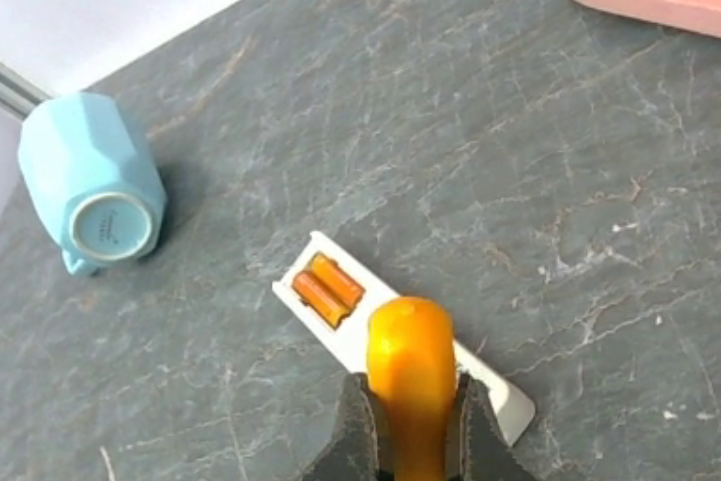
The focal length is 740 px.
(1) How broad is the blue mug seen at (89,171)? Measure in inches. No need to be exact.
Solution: about 3 in
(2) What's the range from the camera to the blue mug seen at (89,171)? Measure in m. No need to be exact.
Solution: about 0.43 m
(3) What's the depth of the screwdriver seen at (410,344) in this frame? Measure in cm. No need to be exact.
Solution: about 12 cm
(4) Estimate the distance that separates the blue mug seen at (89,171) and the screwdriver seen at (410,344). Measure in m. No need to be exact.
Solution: about 0.37 m
